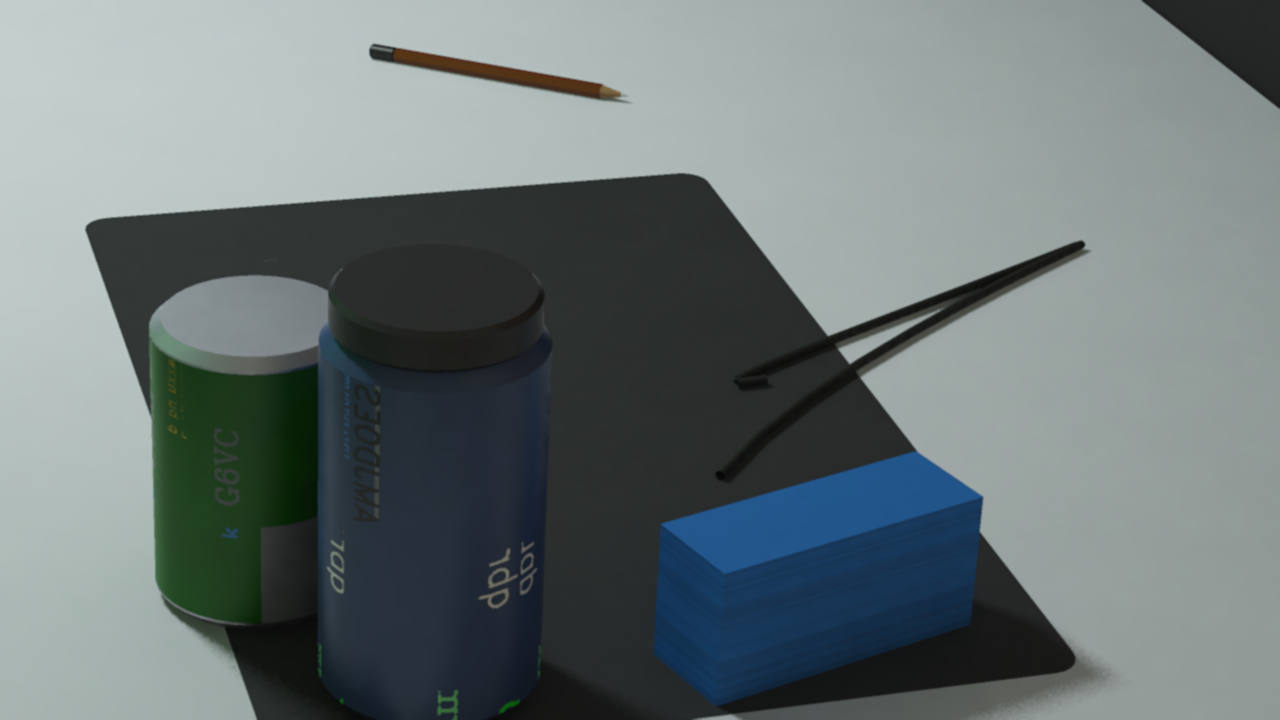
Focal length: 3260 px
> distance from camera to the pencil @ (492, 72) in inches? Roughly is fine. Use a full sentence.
The scene depth at the pencil @ (492, 72) is 65 inches.
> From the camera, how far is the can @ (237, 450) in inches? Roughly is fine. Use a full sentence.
The can @ (237, 450) has a depth from the camera of 45 inches.
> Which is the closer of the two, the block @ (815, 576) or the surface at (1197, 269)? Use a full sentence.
In the comparison between the block @ (815, 576) and the surface at (1197, 269), the closer to the camera is the block @ (815, 576).
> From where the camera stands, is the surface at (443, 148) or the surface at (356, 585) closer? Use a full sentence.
Of the surface at (443, 148) and the surface at (356, 585), the camera is closer to the surface at (356, 585).
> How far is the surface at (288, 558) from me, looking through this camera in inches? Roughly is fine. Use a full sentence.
The camera sees the surface at (288, 558) at a depth of 46 inches.
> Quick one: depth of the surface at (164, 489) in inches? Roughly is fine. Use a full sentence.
The distance from the camera to the surface at (164, 489) is 46 inches.
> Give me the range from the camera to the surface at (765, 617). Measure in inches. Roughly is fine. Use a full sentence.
The surface at (765, 617) lies at roughly 45 inches from the camera.
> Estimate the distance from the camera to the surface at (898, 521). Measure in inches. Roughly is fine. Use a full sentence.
The surface at (898, 521) appears at a camera distance of 46 inches.
